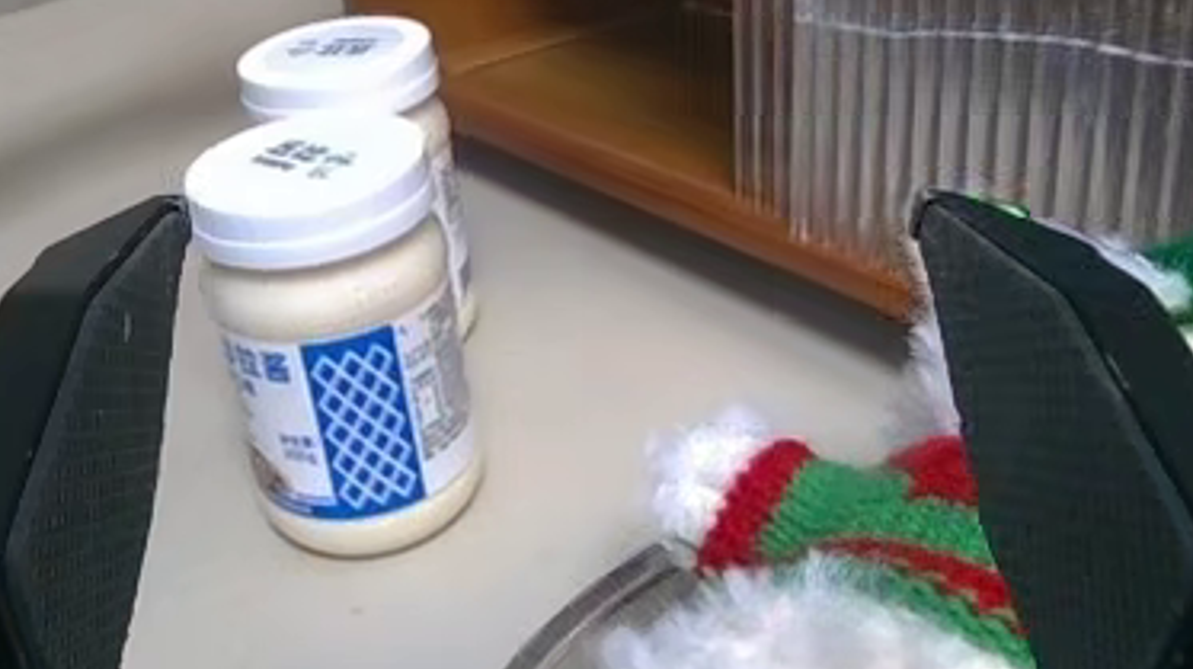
Suppose the frame were flipped horizontally; would the white bottle near 327,280 then be leftward of the toy?
=> no
To bring the camera into contact with one of the white bottle near 327,280 or the toy, which needs less travel?
=> the toy
Pushing the white bottle near 327,280 from its left side in the image, would it travel toward the middle or the edge of the photo?
=> the middle
Which of the white bottle near 327,280 or the toy would a ball rolled straight from the camera at constant speed take longer to hit, if aimed at each in turn?
=> the white bottle
